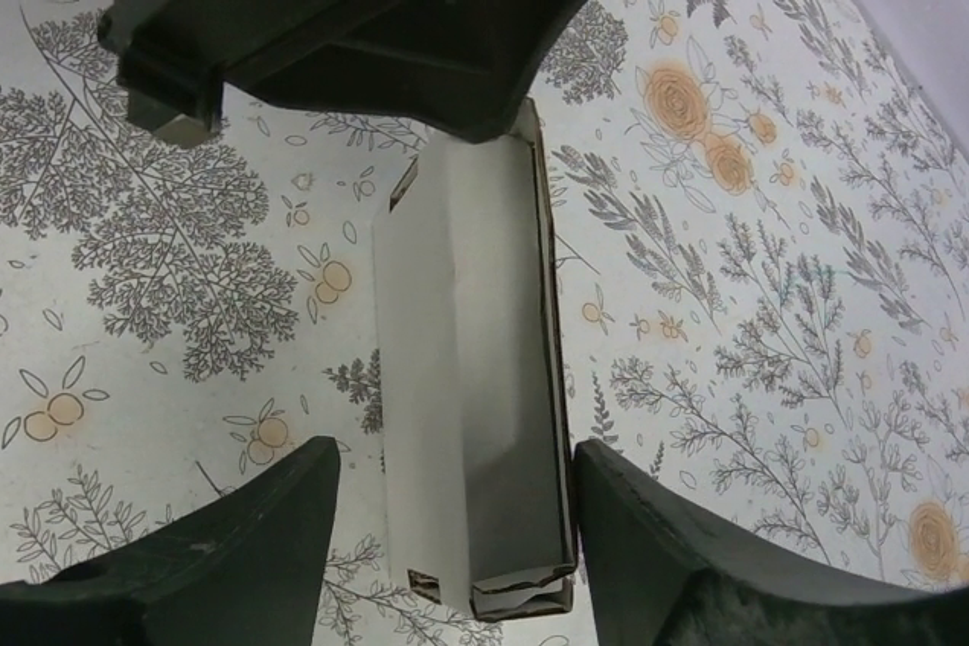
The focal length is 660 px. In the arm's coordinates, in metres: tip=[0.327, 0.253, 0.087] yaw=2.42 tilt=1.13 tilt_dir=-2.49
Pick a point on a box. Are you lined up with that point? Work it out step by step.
Box: pixel (471, 366)
Going straight down, the gripper lands at: (358, 476)
Gap right in the picture ≈ 0.008 m
Gap up in the picture ≈ 0.023 m
Picture right, in the arm's axes = (cos(yaw), sin(yaw)) = (cos(2.42), sin(2.42)) = (-0.751, 0.661)
Picture up, in the arm's axes = (-sin(yaw), cos(yaw)) = (-0.661, -0.751)
Move = gap right × picture right + gap up × picture up = 0.008 × (-0.751, 0.661) + 0.023 × (-0.661, -0.751) = (-0.021, -0.012) m
New position = tip + move = (0.327, 0.253) + (-0.021, -0.012) = (0.306, 0.241) m
Length of the move = √((-0.021)² + (-0.012)²) = 0.024 m
Lined up (within 0.02 m)? 0.024 ≥ 0.02, so no
